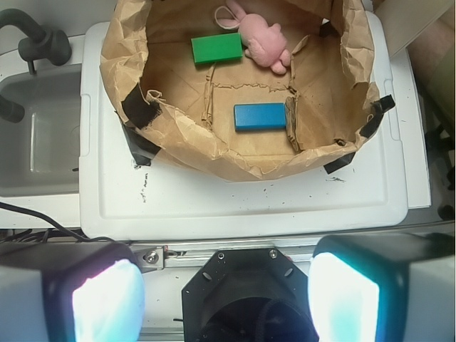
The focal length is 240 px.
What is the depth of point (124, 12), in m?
0.195
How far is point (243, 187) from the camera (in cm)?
29.1
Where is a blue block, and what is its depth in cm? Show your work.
Pixel: (259, 116)
Endpoints: (234, 118), (285, 116)
Size in pixels = sqrt((285 - 234)^2 + (118 - 116)^2) = 51 px
Physical size: about 6.2 cm
Depth = focal length * physical size / size in pixels = 240 * 6.2 / 51 = 29.2 cm
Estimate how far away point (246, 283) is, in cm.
23.2
